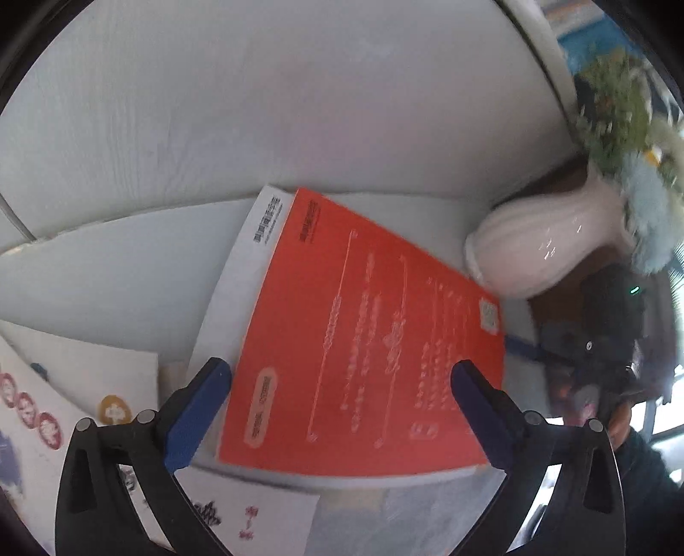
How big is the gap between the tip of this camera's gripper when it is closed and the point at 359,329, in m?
0.02

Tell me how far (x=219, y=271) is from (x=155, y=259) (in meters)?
0.04

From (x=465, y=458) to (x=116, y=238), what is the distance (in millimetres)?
277

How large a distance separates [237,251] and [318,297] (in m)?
0.05

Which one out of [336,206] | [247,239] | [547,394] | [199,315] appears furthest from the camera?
[547,394]

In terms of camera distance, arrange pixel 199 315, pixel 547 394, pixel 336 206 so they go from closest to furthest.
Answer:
pixel 199 315 → pixel 336 206 → pixel 547 394

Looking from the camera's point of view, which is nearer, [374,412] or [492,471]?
[374,412]

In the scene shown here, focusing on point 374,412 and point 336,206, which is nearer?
point 374,412

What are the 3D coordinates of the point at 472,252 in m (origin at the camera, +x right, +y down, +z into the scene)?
(0.129, -0.032, 0.229)

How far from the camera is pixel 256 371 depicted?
11.3 centimetres

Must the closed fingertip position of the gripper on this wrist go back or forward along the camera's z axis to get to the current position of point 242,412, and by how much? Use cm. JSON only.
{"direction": "back", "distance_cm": 2.8}

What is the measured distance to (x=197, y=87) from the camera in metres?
0.07

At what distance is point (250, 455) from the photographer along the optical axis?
0.10 metres

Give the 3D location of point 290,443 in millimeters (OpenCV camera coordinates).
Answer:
(-23, 74, 107)

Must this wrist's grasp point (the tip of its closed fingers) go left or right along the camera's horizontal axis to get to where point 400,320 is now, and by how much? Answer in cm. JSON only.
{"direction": "right", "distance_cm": 4.0}

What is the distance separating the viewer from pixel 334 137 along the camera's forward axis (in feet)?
0.47

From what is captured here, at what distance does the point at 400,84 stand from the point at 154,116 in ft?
0.41

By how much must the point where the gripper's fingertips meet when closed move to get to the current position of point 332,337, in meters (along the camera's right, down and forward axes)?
(-0.003, -0.007, 0.008)

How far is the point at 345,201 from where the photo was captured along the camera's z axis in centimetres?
18.6

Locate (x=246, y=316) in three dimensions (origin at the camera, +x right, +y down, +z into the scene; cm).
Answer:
(-4.6, 1.5, 12.4)

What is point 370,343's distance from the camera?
5.88 inches

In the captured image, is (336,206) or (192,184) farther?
(336,206)

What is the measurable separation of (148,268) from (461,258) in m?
0.25

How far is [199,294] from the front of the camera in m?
0.12

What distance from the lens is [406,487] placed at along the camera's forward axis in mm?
137

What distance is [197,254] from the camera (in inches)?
4.94

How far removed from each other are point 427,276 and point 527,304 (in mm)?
235
